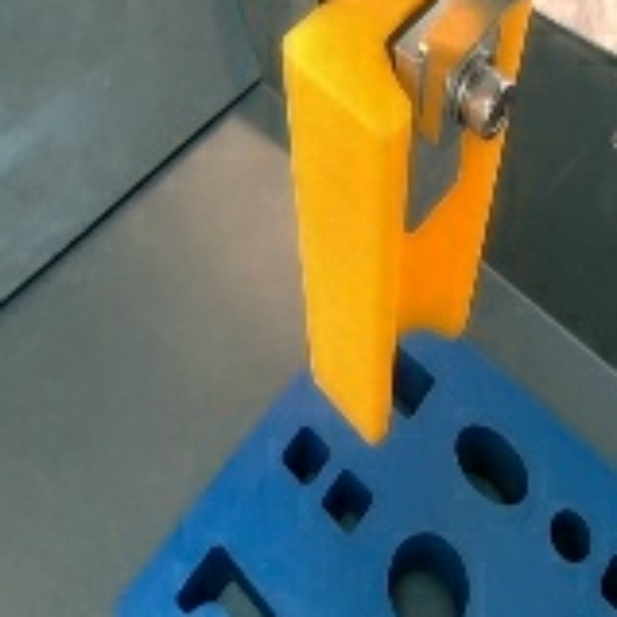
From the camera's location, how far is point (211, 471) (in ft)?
1.369

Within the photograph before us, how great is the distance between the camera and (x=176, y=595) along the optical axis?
0.333 metres

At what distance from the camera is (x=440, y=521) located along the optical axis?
0.338 metres

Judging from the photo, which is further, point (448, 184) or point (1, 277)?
point (1, 277)

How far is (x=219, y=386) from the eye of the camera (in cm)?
44.6

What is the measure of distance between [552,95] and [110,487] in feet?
1.165

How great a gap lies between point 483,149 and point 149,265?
39.2 centimetres

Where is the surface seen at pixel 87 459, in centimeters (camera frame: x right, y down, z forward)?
(-15.1, 7.8, 42.8)

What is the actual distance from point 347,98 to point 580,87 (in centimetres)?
32.1

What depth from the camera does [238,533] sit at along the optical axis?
345 millimetres

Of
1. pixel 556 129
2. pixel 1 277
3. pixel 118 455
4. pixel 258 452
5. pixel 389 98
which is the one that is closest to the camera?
pixel 389 98

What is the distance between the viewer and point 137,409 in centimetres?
44.2

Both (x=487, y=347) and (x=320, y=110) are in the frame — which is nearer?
(x=320, y=110)

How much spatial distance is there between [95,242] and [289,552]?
0.927 ft

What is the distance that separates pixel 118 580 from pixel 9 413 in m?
0.133

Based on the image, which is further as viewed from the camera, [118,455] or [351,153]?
[118,455]

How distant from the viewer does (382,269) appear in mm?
134

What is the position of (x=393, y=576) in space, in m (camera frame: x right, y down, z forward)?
(0.050, 0.117, 0.352)

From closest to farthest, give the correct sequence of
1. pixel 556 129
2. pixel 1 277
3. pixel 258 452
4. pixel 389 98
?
1. pixel 389 98
2. pixel 258 452
3. pixel 556 129
4. pixel 1 277

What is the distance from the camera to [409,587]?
0.366 metres

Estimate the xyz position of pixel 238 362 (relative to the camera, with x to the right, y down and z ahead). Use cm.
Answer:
(-5.1, 3.0, 45.4)

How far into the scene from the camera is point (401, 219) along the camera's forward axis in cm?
12.7

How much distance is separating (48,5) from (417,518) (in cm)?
40.9
